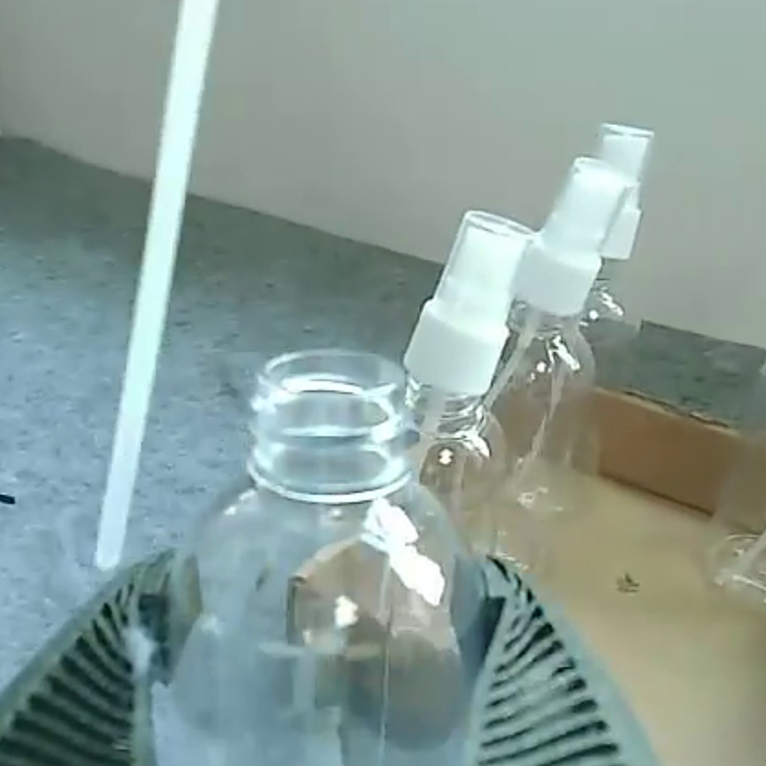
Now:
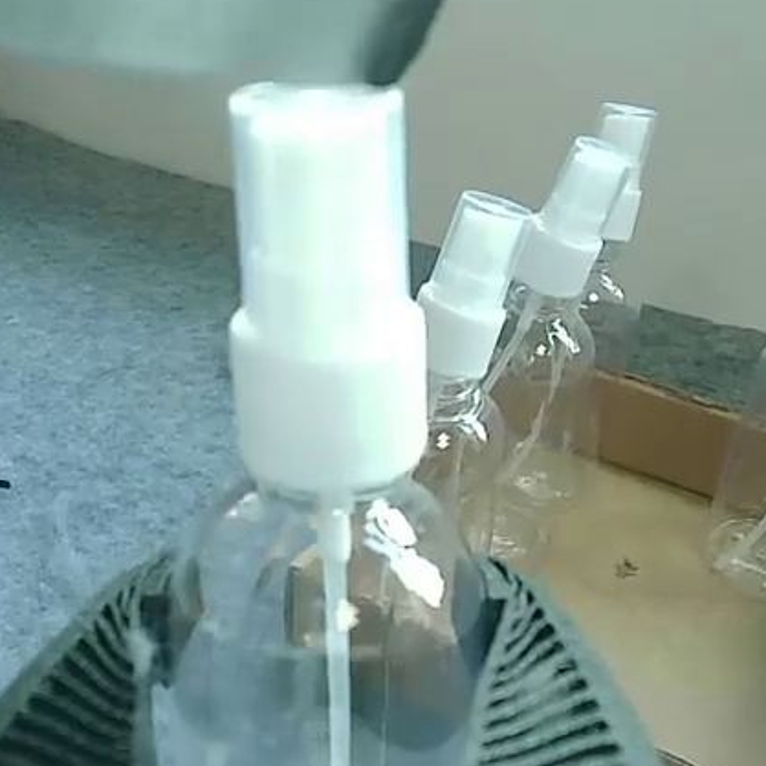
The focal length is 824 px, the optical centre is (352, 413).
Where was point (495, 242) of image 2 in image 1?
[497, 261]
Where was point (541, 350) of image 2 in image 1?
[541, 367]
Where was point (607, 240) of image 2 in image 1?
[606, 259]
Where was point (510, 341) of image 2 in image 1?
[511, 358]
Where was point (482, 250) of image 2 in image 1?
[485, 268]
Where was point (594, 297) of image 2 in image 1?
[594, 315]
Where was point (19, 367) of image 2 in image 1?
[23, 382]
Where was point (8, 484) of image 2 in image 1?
[13, 500]
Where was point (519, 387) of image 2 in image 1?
[520, 403]
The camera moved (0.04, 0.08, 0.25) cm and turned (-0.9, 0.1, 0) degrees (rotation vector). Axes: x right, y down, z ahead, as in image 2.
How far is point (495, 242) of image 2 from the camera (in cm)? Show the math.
Match in image 1: (497, 261)
Lens distortion: small
Without the rotation = (497, 261) rotated by (0.9, -0.1, 0) degrees = (496, 248)
Disparity in y = 248 - 242 = 6 px, too small to triangulate
Depth: about 18.9 cm
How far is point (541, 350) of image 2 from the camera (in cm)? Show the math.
Match in image 1: (541, 367)
Lens distortion: small
Without the rotation = (541, 367) rotated by (0.9, -0.1, 0) degrees = (540, 354)
Disparity in y = 354 - 350 = 4 px, too small to triangulate
Depth: about 25.4 cm
